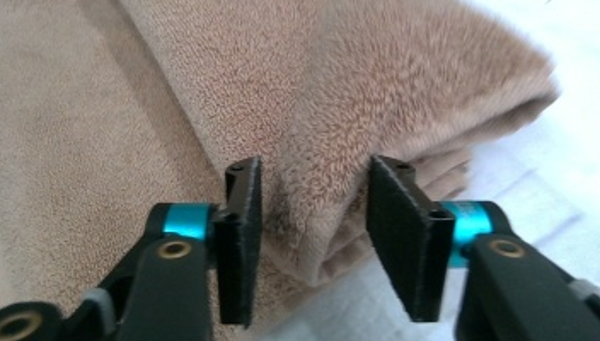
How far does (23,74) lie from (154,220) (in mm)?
209

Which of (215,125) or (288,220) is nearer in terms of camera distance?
(288,220)

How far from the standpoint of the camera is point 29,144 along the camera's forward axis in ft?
0.611

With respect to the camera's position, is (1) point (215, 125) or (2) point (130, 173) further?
(2) point (130, 173)

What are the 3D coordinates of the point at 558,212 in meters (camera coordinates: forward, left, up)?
(0.127, -0.085, -0.014)

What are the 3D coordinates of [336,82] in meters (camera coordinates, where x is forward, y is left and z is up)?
(0.113, -0.011, 0.026)

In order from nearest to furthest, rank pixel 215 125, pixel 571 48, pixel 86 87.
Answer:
pixel 215 125 → pixel 571 48 → pixel 86 87

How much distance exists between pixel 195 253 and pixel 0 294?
14.2cm

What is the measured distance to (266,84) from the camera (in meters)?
0.140

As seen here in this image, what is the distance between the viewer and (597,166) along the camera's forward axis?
13.2 centimetres

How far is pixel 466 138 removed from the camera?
0.360ft

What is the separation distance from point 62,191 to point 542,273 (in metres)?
0.184

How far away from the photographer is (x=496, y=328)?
5.9 cm

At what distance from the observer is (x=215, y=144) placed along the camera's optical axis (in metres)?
0.128

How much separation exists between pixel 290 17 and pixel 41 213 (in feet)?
0.470

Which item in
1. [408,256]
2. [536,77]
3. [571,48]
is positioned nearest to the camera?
[408,256]

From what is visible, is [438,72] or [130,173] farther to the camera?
[130,173]

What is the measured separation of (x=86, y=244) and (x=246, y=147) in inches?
3.36

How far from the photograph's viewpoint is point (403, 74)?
10.5cm

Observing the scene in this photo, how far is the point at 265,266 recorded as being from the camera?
12.0 centimetres

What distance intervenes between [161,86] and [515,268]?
0.573 feet

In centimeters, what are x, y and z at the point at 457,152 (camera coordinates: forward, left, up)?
(11.9, -4.9, 0.6)

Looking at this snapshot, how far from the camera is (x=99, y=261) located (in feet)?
0.457
